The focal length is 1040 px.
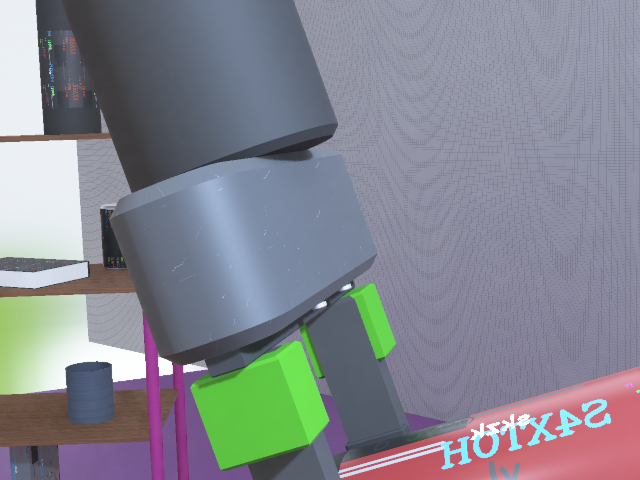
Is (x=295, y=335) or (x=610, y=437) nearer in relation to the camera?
(x=610, y=437)

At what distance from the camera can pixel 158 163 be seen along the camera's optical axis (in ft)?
1.040

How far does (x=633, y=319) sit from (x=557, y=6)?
3.548 ft

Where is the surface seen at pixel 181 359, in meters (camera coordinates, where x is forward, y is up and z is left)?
(0.283, -0.033, 0.038)

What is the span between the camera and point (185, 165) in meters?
0.313

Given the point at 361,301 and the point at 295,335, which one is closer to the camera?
the point at 361,301

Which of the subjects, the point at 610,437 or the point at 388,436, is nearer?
the point at 610,437

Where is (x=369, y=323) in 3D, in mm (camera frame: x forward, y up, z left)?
(384, -31, -18)

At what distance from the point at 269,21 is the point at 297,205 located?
0.189 ft

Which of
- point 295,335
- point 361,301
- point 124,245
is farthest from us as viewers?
point 295,335

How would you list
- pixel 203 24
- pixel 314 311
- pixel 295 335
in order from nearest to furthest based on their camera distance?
1. pixel 203 24
2. pixel 314 311
3. pixel 295 335

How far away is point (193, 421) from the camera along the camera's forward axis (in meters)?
4.150

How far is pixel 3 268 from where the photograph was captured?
64.16 inches

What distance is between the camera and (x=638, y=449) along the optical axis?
0.294m

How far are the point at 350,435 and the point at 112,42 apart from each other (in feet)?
0.560

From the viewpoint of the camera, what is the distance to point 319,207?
34.5cm

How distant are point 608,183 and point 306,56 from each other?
3255 millimetres

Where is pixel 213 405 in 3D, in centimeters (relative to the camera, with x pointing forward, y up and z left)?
(29.0, -4.6, 3.0)

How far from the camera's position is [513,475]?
306 mm

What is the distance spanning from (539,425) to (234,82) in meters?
0.139

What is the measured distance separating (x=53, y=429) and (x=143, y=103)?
4.687 ft

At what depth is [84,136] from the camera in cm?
154.2

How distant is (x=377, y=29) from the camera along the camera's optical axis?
4065 mm
